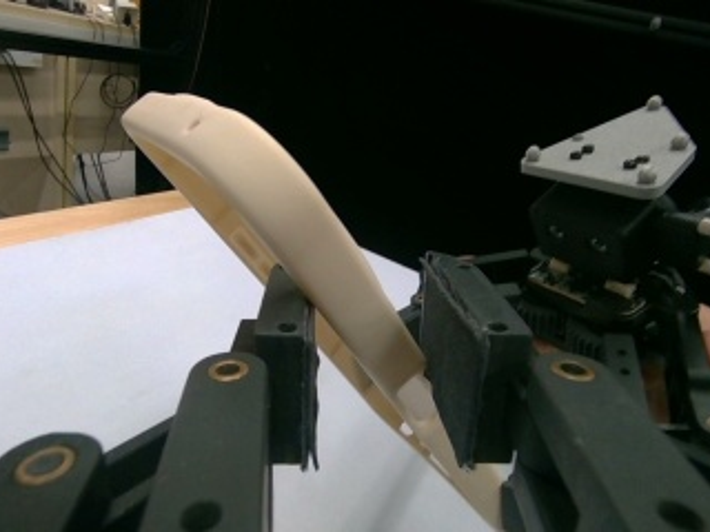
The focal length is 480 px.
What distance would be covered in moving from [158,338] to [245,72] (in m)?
1.34

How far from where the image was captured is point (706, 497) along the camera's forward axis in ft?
0.16

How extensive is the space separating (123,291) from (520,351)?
37.9 centimetres

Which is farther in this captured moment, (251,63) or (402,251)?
(251,63)

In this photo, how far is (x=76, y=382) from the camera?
0.936ft

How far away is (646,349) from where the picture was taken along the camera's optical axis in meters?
0.19

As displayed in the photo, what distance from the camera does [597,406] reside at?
0.06 metres

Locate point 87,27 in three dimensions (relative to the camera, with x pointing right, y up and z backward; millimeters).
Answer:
(-812, 726, -1397)

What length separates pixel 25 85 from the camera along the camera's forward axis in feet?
4.29

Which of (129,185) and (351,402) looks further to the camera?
(129,185)

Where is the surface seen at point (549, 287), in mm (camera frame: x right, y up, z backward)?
(83, -9, -211)

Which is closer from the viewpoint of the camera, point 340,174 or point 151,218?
point 151,218

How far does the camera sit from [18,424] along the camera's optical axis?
0.25 m

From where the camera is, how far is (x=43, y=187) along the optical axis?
61.73 inches

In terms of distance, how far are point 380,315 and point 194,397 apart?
4.6 centimetres

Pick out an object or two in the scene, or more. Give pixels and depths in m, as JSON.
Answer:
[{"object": "case", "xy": [293, 222], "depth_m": 0.085}]

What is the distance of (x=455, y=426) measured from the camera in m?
0.09

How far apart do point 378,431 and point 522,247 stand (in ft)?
3.22
